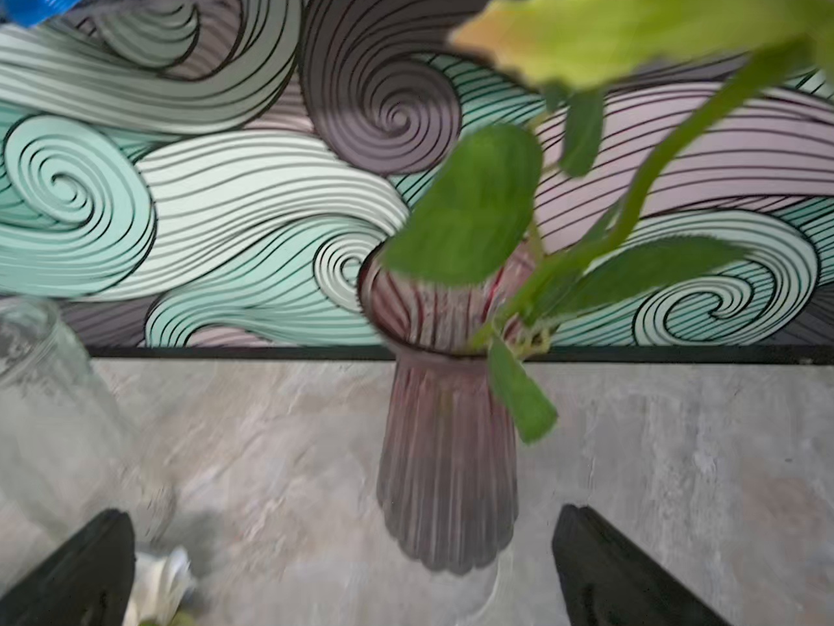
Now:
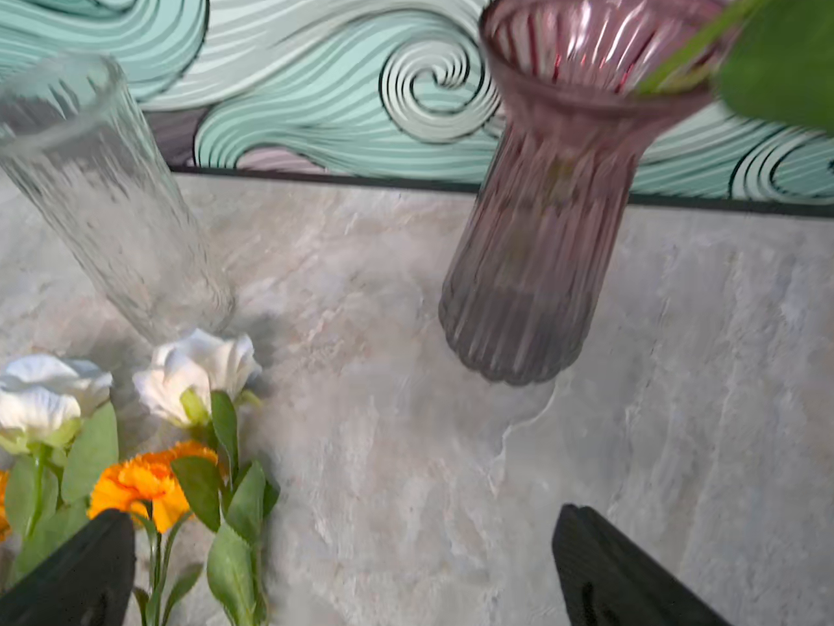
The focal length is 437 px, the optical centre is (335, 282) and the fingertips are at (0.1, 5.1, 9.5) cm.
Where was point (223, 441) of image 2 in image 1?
out of view
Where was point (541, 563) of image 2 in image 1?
out of view
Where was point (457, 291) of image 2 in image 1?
[386, 485]
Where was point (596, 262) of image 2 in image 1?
[501, 455]
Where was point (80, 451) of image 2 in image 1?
out of view
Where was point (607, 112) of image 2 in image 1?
[465, 356]
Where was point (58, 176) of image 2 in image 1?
out of view
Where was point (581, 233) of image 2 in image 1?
[481, 436]
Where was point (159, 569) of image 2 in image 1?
out of view
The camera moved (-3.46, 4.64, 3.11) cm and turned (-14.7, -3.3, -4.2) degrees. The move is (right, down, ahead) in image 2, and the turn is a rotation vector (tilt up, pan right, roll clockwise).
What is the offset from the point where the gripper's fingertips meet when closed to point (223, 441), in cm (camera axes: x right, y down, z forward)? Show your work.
In image 1: out of view, so can't triangulate
Depth: about 28.8 cm
Right of the camera: about -7.4 cm
Down from the camera: about 9.8 cm
Offset = (right, down, depth) - fingertips = (-7.4, 9.8, 28.8) - (0.1, 5.1, 9.5) = (-7.5, 4.7, 19.3) cm
Between the fingers? no
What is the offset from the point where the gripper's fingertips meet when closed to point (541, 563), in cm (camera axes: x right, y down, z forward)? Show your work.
In image 1: out of view, so can't triangulate
Depth: about 26.1 cm
Right of the camera: about 12.3 cm
Down from the camera: about 15.7 cm
Offset = (right, down, depth) - fingertips = (12.3, 15.7, 26.1) - (0.1, 5.1, 9.5) = (12.2, 10.6, 16.6) cm
Between the fingers? no
